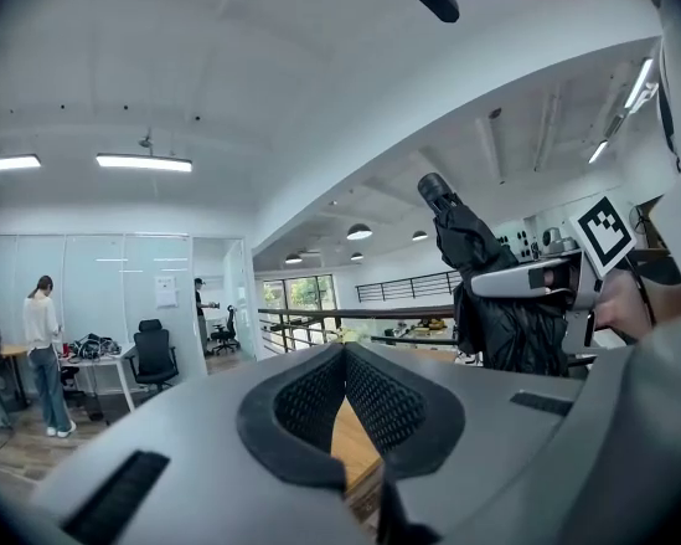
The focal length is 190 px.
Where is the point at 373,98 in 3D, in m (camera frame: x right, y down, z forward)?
(0.293, -1.462, 1.189)

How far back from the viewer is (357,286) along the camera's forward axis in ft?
30.155

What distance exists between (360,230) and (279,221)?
165.9cm

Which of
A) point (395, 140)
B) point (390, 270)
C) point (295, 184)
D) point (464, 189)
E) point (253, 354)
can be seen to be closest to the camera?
point (395, 140)

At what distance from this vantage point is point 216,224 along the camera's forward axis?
2.834 meters

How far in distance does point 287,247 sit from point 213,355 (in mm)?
4149

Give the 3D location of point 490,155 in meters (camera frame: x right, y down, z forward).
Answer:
(3.733, -2.785, 3.354)

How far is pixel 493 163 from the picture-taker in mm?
3644

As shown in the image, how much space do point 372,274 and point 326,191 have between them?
7.149 m

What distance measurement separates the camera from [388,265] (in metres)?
8.008

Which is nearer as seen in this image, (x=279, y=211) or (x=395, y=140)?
(x=395, y=140)

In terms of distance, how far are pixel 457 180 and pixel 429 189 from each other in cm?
619.3

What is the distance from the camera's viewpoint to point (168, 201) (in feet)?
7.421

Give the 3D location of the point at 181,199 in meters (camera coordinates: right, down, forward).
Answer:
(-2.676, -1.179, 2.419)

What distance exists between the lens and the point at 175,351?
85.40 inches

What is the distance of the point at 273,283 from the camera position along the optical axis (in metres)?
6.620

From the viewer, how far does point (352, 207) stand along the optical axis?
214.38 inches

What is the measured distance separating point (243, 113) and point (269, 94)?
45.4cm

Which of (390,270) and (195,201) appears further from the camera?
(390,270)

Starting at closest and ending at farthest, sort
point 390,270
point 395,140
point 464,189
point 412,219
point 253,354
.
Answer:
point 395,140 → point 253,354 → point 464,189 → point 412,219 → point 390,270

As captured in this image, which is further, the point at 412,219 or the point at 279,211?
the point at 412,219

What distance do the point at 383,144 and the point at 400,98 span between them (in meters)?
0.404

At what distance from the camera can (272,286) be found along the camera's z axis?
6.583 meters
